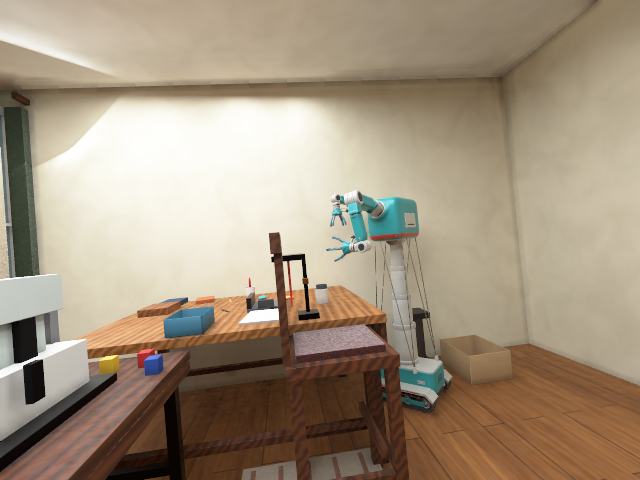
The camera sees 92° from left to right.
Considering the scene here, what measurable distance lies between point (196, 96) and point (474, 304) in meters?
3.264

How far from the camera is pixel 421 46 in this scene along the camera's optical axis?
2501 millimetres

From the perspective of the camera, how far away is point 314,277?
283.3 cm

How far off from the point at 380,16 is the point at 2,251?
10.656 ft

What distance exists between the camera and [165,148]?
2.715 meters

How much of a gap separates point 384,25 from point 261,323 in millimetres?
2218

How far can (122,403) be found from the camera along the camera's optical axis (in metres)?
0.957

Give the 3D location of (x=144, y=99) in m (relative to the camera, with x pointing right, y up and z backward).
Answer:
(-1.549, 1.240, -2.707)

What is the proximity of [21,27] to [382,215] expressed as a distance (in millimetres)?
2606

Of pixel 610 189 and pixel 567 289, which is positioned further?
pixel 567 289

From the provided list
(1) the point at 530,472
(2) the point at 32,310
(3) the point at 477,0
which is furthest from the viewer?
(3) the point at 477,0

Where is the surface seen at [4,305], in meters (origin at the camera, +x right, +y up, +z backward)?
(-0.854, -0.177, -0.830)

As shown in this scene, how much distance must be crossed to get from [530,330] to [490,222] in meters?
1.135

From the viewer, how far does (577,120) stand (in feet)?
7.809

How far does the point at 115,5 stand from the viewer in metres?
1.839

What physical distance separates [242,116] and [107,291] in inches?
75.97

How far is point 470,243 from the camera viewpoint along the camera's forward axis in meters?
3.022

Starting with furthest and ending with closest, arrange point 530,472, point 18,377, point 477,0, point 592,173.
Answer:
point 592,173, point 477,0, point 530,472, point 18,377

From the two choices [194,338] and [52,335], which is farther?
[194,338]

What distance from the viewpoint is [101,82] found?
2598mm

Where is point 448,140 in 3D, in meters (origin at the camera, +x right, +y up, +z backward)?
(1.268, 0.982, -3.028)

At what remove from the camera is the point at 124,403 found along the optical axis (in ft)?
3.137
